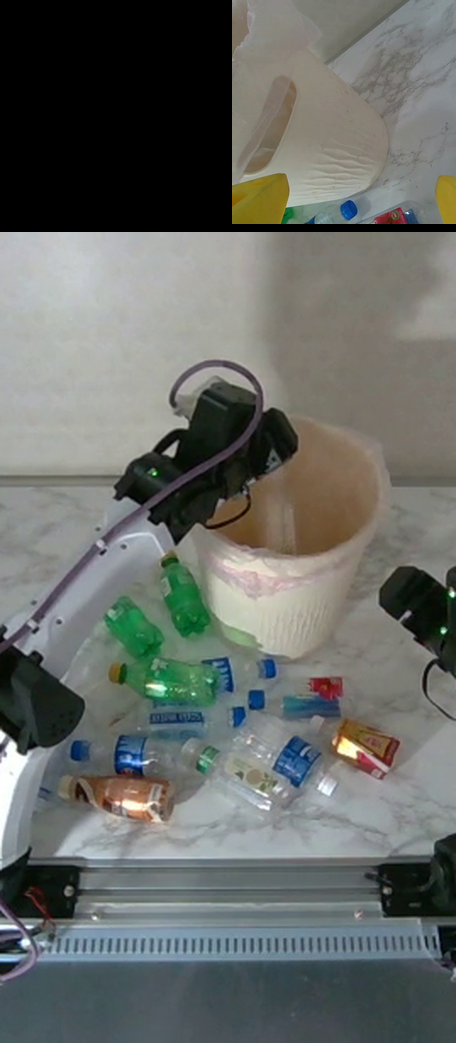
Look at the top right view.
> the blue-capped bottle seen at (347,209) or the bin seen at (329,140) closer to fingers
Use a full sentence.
Between the blue-capped bottle seen at (347,209) and the bin seen at (329,140), my fingertips are closest to the bin.
